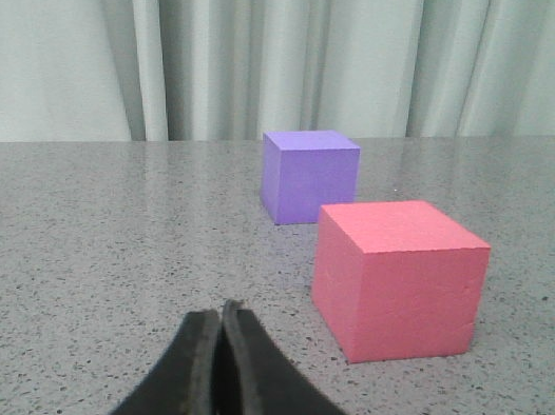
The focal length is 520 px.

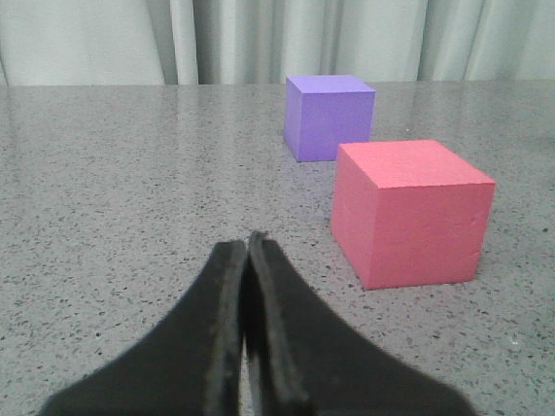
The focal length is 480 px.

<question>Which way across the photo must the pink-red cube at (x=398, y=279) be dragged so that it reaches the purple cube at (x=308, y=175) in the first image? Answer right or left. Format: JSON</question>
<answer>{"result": "left"}</answer>
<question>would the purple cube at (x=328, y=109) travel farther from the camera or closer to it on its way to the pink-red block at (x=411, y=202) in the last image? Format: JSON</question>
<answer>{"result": "closer"}</answer>
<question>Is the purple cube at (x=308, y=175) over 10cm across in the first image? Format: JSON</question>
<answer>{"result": false}</answer>
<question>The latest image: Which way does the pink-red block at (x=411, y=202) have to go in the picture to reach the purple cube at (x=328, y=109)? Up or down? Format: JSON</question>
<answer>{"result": "up"}</answer>
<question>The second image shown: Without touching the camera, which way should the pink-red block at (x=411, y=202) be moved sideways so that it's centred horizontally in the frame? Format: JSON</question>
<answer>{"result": "left"}</answer>
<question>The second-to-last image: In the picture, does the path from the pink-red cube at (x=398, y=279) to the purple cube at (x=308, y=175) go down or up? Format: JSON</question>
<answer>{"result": "up"}</answer>
